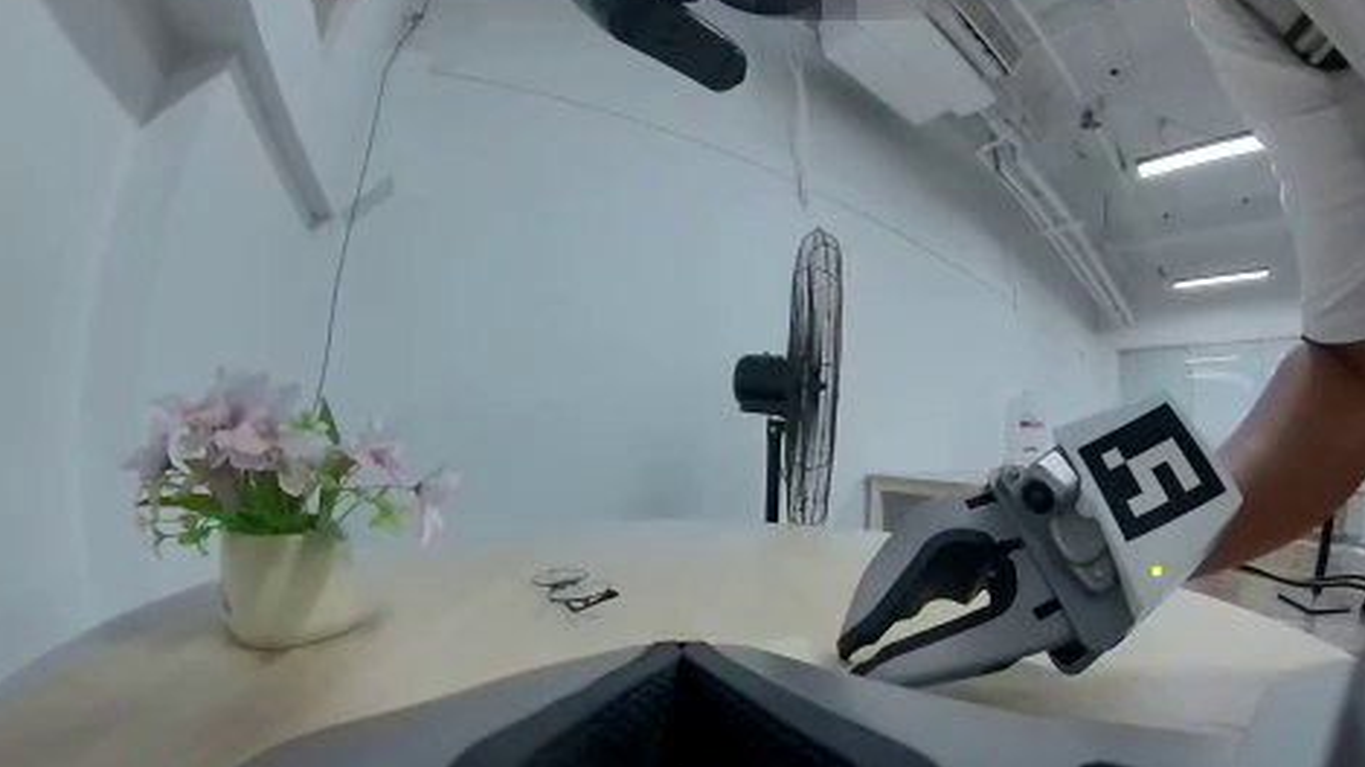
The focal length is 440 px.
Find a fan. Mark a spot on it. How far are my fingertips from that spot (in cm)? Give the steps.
Where the fingertips would meet: at (699, 622), depth ≈ 11.0 cm
Fan: at (794, 387), depth ≈ 101.1 cm
Forward = object depth − fingertip depth = 101.1 − 11.0 = 90.1 cm
Right of the fingertips ≈ 28.9 cm
Down from the fingertips ≈ -13.3 cm
Straight-line distance = √(forward² + right² + down²) = √(90.1² + 28.9² + (-13.3)²) = 95.6 cm
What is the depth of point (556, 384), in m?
1.372
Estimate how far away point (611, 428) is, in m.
1.456
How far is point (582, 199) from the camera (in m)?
1.414
